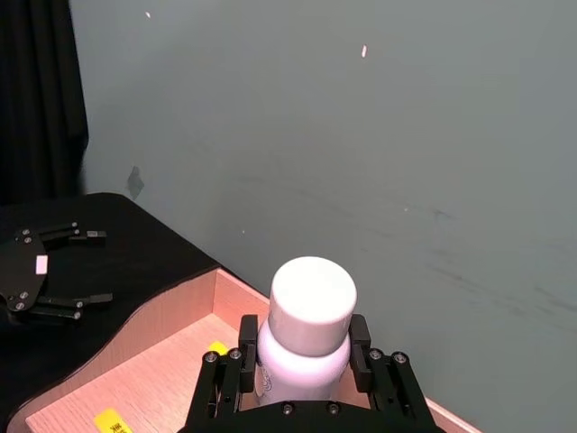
Prompt: Could you tell me whether the round white cap at (313,292) would fit into a gap 2cm wide?
A. No B. Yes
Response: A

Prompt: What's the distance to the round white cap at (313,292) from the camera position?
A. 7.7cm B. 13.6cm
Response: B

